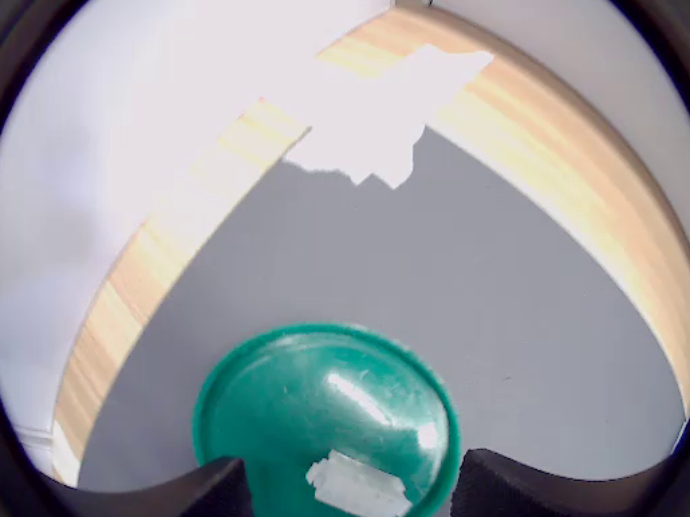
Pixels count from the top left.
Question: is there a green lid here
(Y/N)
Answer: Y.

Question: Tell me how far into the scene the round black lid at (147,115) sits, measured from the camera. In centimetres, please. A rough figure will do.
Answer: The camera can't see the round black lid from here.

